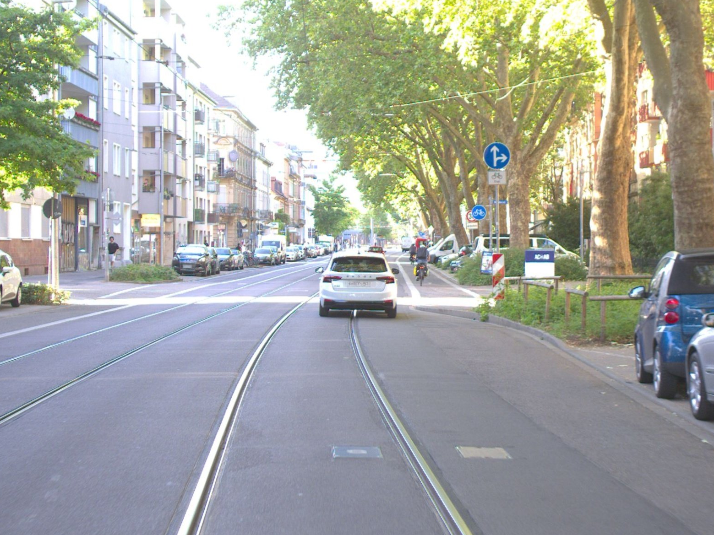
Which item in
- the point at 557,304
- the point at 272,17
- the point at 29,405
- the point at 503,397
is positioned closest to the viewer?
the point at 29,405

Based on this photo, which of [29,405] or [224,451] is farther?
[29,405]

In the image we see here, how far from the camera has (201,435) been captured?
12.7 meters

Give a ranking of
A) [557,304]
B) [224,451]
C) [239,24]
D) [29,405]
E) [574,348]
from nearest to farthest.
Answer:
[224,451] < [29,405] < [574,348] < [557,304] < [239,24]

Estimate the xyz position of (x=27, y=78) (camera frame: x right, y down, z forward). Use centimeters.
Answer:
(-908, -518, 4316)

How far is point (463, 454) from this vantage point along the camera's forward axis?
1173 centimetres

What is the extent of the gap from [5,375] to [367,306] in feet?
51.3

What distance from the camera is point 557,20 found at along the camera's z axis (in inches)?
1981

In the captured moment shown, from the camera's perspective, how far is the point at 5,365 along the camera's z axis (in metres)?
20.4

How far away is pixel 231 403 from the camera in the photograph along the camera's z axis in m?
15.4

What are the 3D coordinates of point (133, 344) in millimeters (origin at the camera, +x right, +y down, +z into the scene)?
(-3534, 1210, 24864)

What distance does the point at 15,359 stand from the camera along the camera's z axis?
21.2m

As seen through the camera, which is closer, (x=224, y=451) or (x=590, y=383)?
(x=224, y=451)

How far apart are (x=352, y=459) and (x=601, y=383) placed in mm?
7802

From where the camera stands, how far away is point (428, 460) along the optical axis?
1109cm

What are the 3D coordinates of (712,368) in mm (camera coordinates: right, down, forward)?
(3195, 899, 14098)

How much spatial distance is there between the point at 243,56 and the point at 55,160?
70.7ft

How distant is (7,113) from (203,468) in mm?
32382

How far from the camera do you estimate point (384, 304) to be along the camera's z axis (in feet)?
110

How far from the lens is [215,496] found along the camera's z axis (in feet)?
32.2

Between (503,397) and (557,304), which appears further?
(557,304)

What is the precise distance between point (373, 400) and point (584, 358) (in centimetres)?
784

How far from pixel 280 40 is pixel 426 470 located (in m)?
56.4
